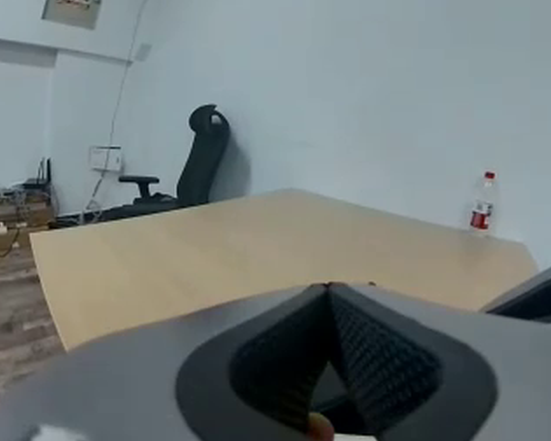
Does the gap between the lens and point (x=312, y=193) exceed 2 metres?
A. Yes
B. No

B.

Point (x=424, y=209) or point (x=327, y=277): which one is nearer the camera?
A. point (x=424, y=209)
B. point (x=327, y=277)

B.

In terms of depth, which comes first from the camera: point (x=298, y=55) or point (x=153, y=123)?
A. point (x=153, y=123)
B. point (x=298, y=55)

B.

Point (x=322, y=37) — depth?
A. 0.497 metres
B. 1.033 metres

B.

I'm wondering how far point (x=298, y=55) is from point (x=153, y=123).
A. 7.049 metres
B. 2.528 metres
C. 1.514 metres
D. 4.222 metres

C.

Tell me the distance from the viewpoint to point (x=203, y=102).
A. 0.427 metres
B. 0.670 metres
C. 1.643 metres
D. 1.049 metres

C.

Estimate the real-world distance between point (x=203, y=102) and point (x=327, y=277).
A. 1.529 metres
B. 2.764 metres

A.

